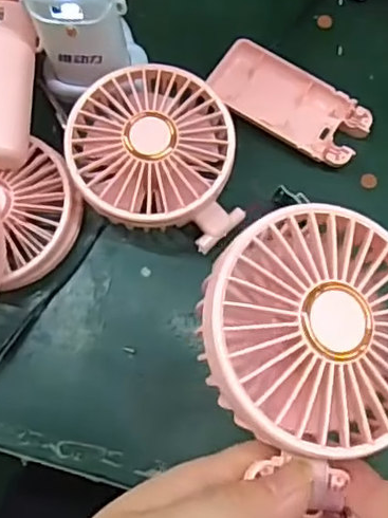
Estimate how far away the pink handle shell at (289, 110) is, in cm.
38.2
